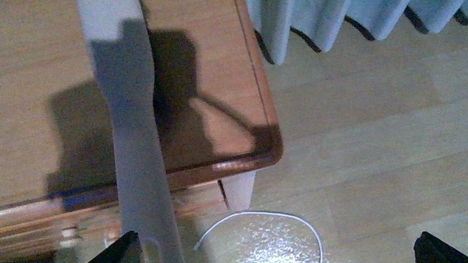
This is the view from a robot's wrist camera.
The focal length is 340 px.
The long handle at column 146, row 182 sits 0.167 m from the camera.
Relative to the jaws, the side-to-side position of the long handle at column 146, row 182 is 0.058 m left.
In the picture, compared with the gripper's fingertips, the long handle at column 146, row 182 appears higher.
